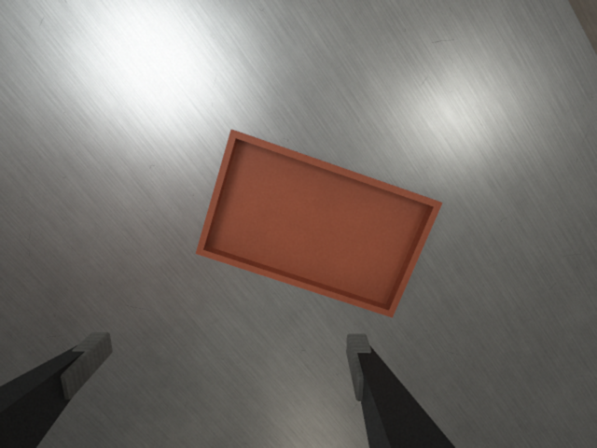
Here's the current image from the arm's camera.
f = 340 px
The point at [393, 119] and the point at [214, 327] differ in depth, and the closer of them is the point at [393, 119].
Measured from the camera, the point at [16, 53] is 26.2 centimeters away.
The distance from the camera to the point at [58, 260] is 29.7 centimeters.
